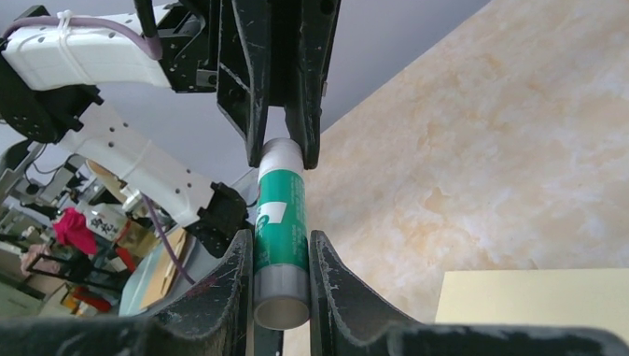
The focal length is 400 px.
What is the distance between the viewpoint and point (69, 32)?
365 mm

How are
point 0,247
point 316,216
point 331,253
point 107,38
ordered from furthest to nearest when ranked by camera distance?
point 0,247, point 316,216, point 107,38, point 331,253

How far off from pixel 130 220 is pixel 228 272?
3.562 feet

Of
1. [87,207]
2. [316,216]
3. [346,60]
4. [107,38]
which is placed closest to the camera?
[107,38]

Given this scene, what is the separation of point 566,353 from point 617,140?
1.336ft

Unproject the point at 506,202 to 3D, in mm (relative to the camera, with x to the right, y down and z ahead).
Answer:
(187, 24, 400)

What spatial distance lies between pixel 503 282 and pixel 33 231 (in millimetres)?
3583

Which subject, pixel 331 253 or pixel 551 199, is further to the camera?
pixel 551 199

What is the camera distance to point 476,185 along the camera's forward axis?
439 millimetres

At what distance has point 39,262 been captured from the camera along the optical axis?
2761 mm

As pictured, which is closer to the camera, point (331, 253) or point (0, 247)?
point (331, 253)

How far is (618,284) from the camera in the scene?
0.292 meters

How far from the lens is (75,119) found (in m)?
0.454

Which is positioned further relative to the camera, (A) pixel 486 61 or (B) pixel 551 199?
(A) pixel 486 61

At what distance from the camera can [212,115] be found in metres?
0.845

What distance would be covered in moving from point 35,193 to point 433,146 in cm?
86.3

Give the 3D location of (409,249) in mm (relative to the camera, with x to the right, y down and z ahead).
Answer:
(105, 79, 454)

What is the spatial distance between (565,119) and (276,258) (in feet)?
1.293

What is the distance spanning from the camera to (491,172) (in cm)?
43.6

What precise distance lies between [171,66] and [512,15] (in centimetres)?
48.6

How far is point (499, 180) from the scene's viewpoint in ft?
1.382

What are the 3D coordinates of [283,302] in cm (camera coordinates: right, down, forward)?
(-0.9, 3.7, 11.8)

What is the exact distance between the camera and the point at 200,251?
2.808ft
